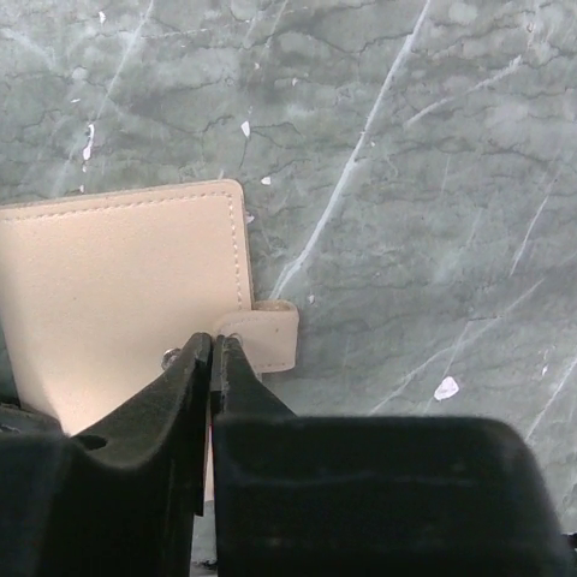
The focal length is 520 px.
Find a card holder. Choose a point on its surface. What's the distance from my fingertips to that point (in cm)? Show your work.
Where the fingertips would meet: at (215, 351), depth ≈ 14.9 cm
Card holder: at (122, 265), depth ≈ 15.2 cm
Forward = object depth − fingertip depth = 15.2 − 14.9 = 0.3 cm
Right of the fingertips ≈ -2.7 cm
Down from the fingertips ≈ -2.5 cm
Straight-line distance = √(forward² + right² + down²) = √(0.3² + (-2.7)² + (-2.5)²) = 3.7 cm
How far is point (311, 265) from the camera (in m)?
0.180
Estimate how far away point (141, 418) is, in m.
0.086
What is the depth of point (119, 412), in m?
0.091
